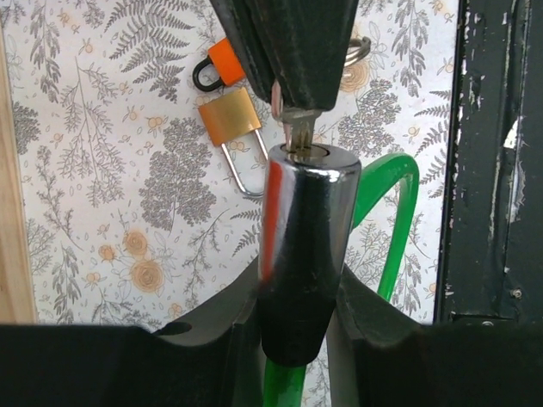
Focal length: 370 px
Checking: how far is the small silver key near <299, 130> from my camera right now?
Roughly 3.1 in from the viewpoint.
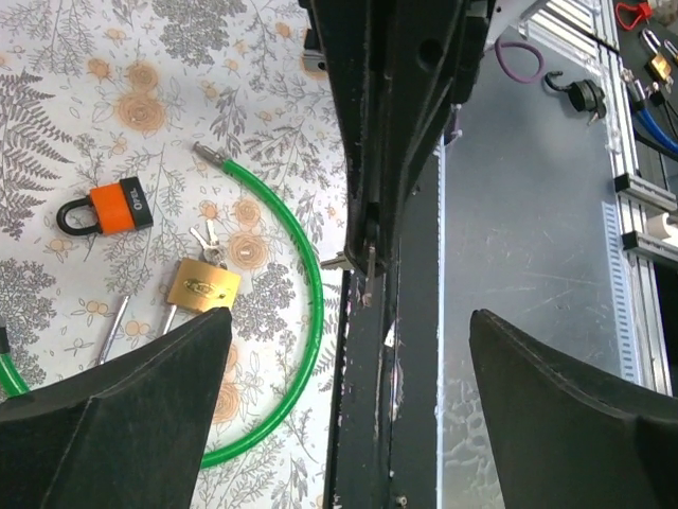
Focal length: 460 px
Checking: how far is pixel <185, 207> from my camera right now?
Roughly 17.8 in from the viewpoint.
